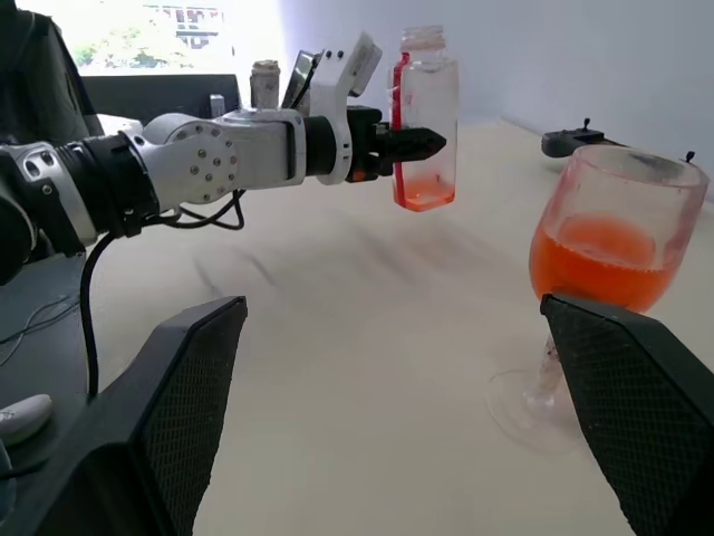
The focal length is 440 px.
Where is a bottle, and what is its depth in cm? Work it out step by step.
Location: (424, 117)
Opposite edges: (424, 27), (424, 210)
Size in the image = 210 − 27 = 183 px
Real size ≈ 15.2 cm
Depth = focal length × real size / size in the image = 440 × 15.2 / 183 = 36.5 cm
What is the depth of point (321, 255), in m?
0.43
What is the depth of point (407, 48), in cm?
35.5
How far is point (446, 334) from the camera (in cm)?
34.3
